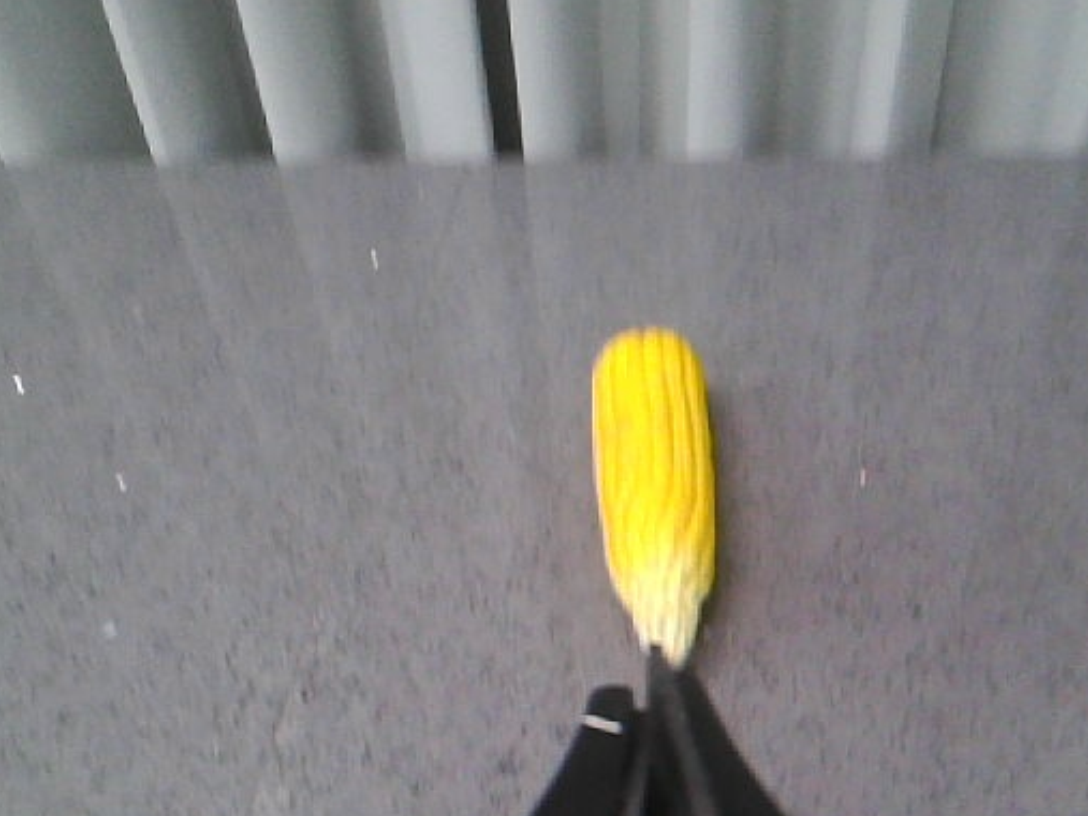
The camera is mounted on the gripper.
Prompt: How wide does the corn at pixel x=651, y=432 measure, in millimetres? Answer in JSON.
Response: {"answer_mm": 45}

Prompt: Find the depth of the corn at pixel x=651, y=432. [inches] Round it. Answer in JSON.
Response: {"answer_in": 17}

